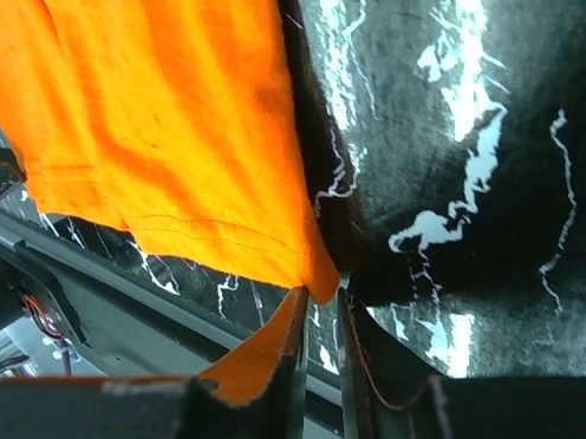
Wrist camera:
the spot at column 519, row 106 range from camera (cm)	9
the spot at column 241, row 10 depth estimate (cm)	12
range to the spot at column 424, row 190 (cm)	11
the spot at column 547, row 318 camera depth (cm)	10
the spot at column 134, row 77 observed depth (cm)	15
